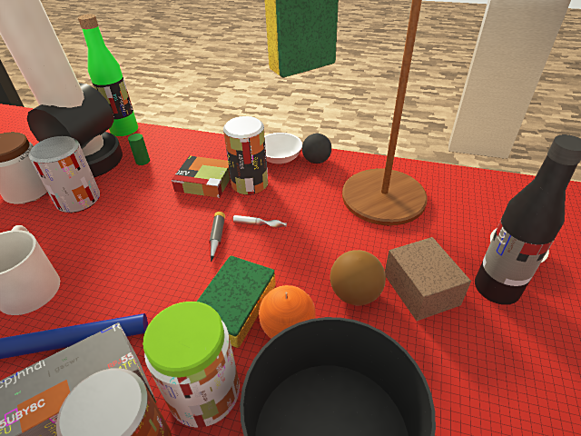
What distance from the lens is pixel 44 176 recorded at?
648mm

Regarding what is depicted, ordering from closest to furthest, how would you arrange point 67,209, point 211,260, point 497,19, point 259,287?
1. point 259,287
2. point 211,260
3. point 67,209
4. point 497,19

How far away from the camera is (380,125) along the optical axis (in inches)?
99.60

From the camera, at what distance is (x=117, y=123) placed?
862mm

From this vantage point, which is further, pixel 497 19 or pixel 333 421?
pixel 497 19

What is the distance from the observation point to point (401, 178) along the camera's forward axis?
0.729 meters

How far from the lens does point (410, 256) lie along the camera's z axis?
1.782ft

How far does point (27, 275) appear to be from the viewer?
0.526 m

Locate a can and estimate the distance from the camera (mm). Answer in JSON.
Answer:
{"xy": [64, 173], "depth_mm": 649}

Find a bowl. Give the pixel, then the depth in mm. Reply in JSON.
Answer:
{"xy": [281, 147], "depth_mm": 826}

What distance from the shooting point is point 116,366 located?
1.353 ft

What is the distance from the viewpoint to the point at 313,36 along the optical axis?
1.394 feet

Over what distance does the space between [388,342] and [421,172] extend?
0.435 meters

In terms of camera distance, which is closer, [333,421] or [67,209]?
[333,421]

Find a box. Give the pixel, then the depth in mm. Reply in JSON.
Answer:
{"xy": [201, 176], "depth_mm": 724}

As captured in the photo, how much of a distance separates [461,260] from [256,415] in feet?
1.197

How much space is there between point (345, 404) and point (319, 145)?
45.0cm

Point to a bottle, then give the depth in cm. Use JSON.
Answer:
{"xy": [108, 77], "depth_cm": 79.8}

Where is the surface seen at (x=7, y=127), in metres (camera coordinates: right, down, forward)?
(-0.631, -0.202, 0.921)

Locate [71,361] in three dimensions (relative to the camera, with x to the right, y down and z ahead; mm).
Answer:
(-222, 145, 417)

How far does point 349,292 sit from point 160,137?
0.568 m
